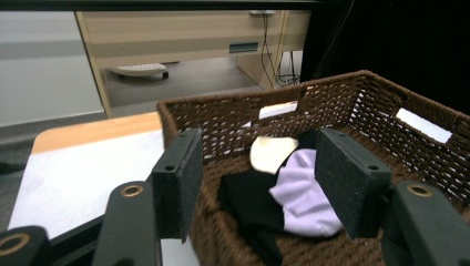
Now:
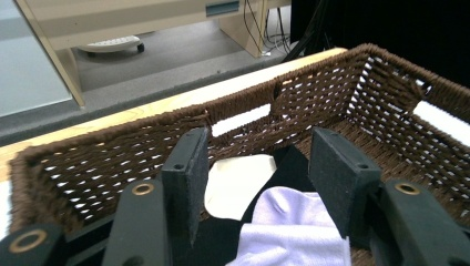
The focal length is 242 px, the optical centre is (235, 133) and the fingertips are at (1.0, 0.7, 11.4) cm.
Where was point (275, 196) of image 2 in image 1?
[301, 155]
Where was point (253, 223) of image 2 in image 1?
[287, 166]
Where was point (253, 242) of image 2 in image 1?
[287, 177]
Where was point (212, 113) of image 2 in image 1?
[262, 99]
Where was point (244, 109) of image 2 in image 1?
[281, 101]
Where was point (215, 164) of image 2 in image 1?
[258, 138]
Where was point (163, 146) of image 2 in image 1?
[229, 117]
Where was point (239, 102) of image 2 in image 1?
[279, 95]
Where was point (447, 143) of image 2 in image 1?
[418, 136]
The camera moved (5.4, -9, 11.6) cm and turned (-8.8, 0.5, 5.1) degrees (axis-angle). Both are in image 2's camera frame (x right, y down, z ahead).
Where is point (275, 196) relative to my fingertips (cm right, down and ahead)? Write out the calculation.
In image 1: (301, 155)
Lens distortion: small
With the camera's turn undone = (301, 155) rotated by (8.8, -0.5, -5.1) degrees = (299, 112)
Parallax in y = 112 - 196 = -84 px
Pixels from centre = 112 - 133 = -21 px
Depth = (focal length · move down - pixels from centre · move ahead) / parallax = (242 · (-9) - (-21) · 11.6) / (-84) = (-2178 - (-243.6)) / (-84) = -1934.4 / (-84) = 23.0 cm
Right of the camera = (x - centre x) · depth / focal length = (275 - 235) · 23.0 / 242 = 3.8 cm
Down from the camera = (y - centre y) · depth / focal length = (196 - 133) · 23.0 / 242 = 6.0 cm
Offset = (right, down, depth) - fingertips = (3.8, 6.0, 23.0) - (1.0, 0.7, 11.4) = (2.8, 5.3, 11.6) cm
Would closing now pinch that exact spot? no
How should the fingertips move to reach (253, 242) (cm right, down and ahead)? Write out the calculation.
In image 1: (287, 177)
Lens distortion: small
With the camera's turn undone = (287, 177) rotated by (8.8, -0.5, -5.1) degrees = (286, 135)
Parallax in y = 135 - 242 = -107 px
Pixels from centre = 135 - 133 = 2 px
Depth = (focal length · move down - pixels from centre · move ahead) / parallax = (242 · (-9) - 2 · 11.6) / (-107) = (-2178 - 23.2) / (-107) = -2201.2 / (-107) = 20.6 cm
Right of the camera = (x - centre x) · depth / focal length = (253 - 235) · 20.6 / 242 = 1.5 cm
Down from the camera = (y - centre y) · depth / focal length = (242 - 133) · 20.6 / 242 = 9.3 cm
Offset = (right, down, depth) - fingertips = (1.5, 9.3, 20.6) - (1.0, 0.7, 11.4) = (0.5, 8.6, 9.2) cm
Would closing now pinch that exact spot? no
